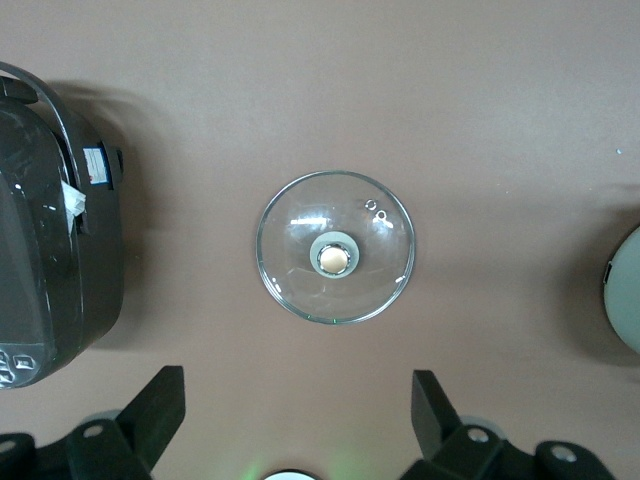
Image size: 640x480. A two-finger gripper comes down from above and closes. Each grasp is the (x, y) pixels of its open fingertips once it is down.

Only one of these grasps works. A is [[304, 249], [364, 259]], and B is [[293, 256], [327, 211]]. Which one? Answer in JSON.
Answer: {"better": "A", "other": "misses"}

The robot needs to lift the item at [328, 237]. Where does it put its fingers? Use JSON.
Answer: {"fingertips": [[303, 252], [365, 254]]}

